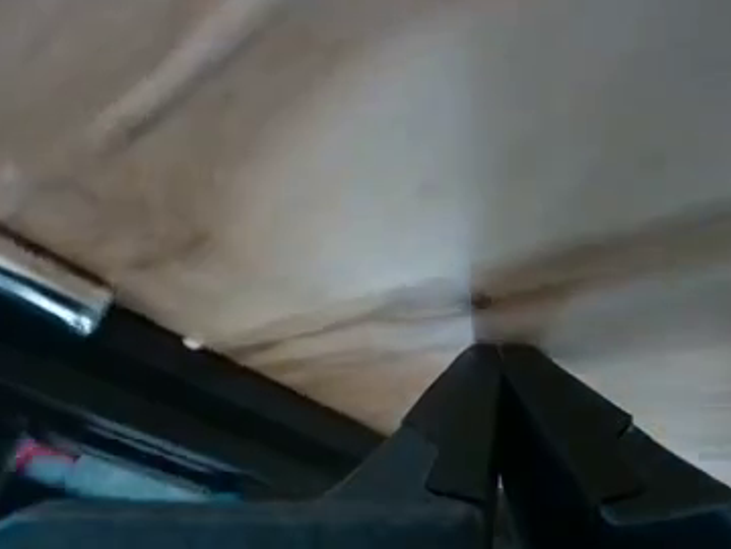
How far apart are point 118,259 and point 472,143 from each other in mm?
75

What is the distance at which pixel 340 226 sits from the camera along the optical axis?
0.09m

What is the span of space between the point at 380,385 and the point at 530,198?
0.08 meters

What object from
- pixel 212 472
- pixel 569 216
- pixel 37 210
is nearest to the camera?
pixel 569 216

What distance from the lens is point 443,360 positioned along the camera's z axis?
0.379 ft

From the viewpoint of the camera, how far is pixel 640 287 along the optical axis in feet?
0.25

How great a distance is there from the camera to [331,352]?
12.9 cm

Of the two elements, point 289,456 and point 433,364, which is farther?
point 289,456

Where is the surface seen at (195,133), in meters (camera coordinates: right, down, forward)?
(-0.019, -0.016, 0.077)

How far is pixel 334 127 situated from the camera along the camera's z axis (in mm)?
67

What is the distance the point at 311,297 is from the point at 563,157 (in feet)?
0.19

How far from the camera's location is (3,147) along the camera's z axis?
9.3 cm

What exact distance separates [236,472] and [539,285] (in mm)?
92

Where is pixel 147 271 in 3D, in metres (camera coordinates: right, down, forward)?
(-0.037, -0.001, 0.117)

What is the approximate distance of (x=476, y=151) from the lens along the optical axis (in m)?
0.06

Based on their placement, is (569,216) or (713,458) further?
(713,458)

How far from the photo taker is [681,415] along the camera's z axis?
0.11m

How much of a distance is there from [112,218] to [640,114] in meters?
0.08

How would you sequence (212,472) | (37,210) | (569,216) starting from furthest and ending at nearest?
(212,472) → (37,210) → (569,216)

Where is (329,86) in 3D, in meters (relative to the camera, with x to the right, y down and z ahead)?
(-0.003, -0.018, 0.062)

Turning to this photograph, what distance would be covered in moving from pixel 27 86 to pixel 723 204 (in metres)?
0.08

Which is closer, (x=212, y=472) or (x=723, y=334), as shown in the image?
(x=723, y=334)

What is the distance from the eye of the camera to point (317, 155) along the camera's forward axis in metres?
0.07
